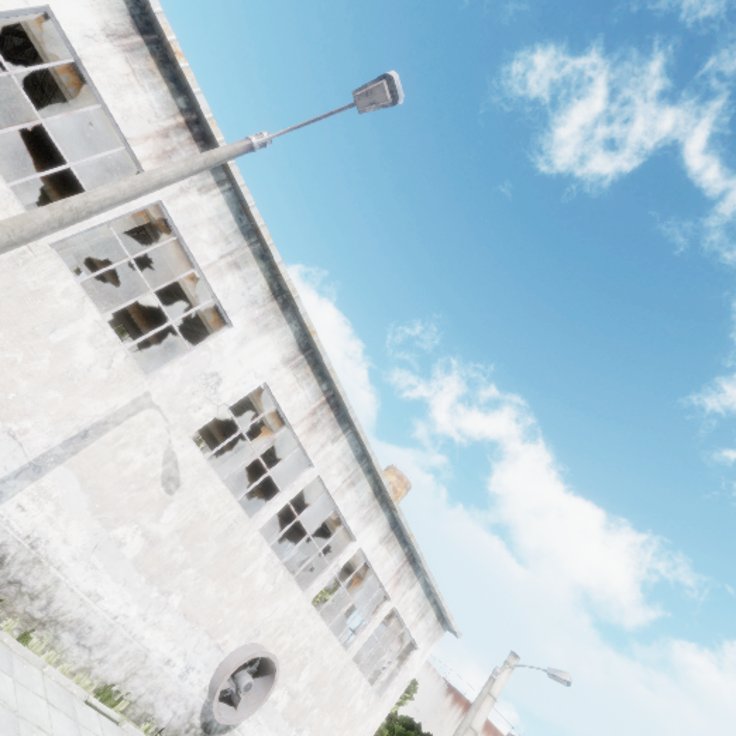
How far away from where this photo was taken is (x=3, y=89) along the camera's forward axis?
2298 centimetres

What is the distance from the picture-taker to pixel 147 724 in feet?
44.3

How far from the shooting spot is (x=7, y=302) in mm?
10097

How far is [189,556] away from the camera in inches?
540

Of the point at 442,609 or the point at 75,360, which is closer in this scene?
the point at 75,360

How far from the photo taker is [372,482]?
17927 mm

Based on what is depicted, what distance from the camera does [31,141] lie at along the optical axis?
23986mm

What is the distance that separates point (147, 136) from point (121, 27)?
2.26 meters

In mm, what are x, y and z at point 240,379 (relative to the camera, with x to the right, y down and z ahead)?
(-3729, 314, 13690)

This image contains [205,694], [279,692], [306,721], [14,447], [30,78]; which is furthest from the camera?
[30,78]

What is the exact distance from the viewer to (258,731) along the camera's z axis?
1650 centimetres

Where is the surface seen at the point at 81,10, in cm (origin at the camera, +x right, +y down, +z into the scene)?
(-613, -770, 987)

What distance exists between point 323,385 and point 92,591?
26.9ft

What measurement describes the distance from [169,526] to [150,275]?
16.4 m

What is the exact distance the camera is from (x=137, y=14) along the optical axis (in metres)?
10.5

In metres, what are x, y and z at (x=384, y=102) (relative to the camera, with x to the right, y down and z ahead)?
(0.28, -4.39, 7.26)

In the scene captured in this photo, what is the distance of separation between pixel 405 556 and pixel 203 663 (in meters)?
8.57

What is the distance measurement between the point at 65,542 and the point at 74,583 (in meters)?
1.14

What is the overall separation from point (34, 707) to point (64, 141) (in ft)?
73.5

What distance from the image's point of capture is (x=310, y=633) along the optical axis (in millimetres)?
17243

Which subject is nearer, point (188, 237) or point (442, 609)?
point (188, 237)

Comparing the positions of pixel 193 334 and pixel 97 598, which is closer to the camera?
pixel 97 598

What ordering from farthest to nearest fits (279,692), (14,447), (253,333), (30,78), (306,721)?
1. (30,78)
2. (306,721)
3. (279,692)
4. (253,333)
5. (14,447)
